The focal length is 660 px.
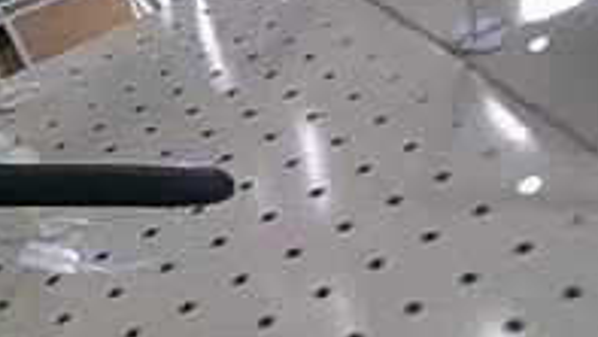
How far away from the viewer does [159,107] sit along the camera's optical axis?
1.428 feet

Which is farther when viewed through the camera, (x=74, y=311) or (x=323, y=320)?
(x=74, y=311)

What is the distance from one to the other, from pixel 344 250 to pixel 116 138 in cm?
18.2

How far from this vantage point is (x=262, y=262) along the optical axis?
1.053 ft

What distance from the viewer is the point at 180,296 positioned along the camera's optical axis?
314 mm

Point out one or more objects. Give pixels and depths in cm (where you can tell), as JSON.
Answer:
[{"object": "white pegboard", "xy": [490, 268], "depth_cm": 29.8}, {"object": "black handle", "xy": [34, 186]}]

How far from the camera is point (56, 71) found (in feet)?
1.636

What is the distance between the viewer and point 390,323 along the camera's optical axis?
28.6cm

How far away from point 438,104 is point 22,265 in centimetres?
25.1

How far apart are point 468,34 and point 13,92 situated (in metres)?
0.331

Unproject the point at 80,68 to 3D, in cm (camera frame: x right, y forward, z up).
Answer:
(-17.0, 49.4, 7.8)

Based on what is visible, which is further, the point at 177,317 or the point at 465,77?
the point at 465,77

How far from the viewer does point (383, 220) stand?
328 millimetres

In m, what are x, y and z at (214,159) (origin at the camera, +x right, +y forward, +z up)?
(-0.051, 0.386, 0.005)

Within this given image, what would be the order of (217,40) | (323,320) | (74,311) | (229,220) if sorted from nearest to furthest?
(323,320) → (74,311) → (229,220) → (217,40)

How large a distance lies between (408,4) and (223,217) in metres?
0.219

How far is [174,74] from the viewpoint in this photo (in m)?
0.461

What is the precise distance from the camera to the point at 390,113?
387mm
